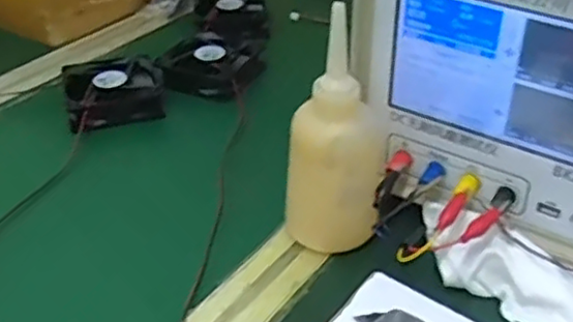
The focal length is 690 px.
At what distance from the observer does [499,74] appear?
40.5 cm

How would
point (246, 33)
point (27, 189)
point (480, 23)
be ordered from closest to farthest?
point (480, 23), point (27, 189), point (246, 33)

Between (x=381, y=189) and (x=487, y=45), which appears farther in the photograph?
(x=381, y=189)

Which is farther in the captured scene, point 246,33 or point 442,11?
point 246,33

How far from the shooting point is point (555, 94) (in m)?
0.390

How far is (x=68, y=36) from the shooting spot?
2.338ft

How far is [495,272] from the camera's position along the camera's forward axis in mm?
423

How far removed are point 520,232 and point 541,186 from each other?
3.4 centimetres

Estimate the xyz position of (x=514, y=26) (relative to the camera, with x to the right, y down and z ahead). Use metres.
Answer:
(0.131, -0.077, 0.384)

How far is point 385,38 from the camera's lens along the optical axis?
440 mm

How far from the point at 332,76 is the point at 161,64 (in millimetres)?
271

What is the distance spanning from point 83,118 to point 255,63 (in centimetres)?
17.8

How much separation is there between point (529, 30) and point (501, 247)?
0.443 ft

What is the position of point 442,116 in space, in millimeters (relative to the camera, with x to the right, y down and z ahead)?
(102, -29, 444)

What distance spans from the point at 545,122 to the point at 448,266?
109mm

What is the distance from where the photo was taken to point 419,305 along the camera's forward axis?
0.406 meters

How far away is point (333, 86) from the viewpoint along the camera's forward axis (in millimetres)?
418

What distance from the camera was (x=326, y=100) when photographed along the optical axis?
0.418 metres

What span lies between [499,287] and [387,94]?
0.144 metres

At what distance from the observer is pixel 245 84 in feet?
2.170

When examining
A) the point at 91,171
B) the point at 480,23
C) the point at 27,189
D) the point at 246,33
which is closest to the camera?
the point at 480,23

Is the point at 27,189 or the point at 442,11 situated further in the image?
the point at 27,189

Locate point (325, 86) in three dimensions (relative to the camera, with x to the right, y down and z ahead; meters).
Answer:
(0.024, -0.046, 0.419)
